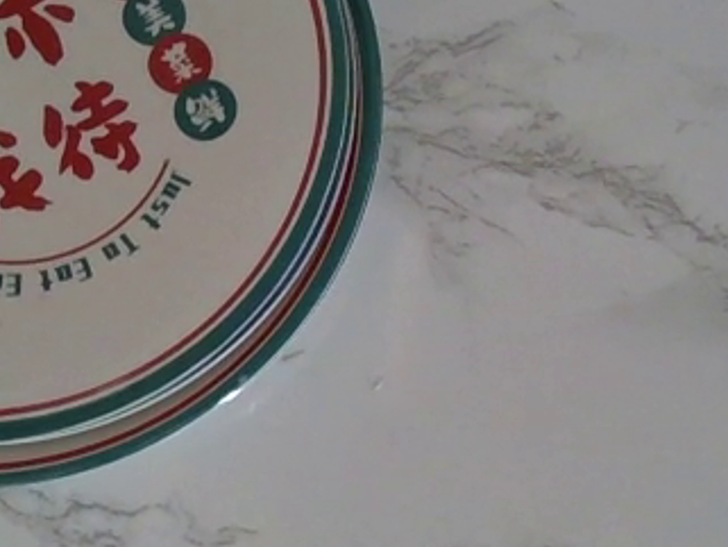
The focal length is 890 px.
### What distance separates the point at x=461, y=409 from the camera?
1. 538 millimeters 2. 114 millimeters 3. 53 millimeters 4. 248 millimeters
4.

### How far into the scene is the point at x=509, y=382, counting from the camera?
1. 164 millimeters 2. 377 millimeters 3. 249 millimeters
3.

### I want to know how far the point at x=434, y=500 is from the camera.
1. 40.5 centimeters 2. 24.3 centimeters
2.

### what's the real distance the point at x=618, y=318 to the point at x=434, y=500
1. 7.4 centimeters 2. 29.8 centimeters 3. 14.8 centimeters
1.

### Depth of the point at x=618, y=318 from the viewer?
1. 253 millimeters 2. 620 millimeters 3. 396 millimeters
1.

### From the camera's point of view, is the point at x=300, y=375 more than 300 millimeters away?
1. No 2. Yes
1.

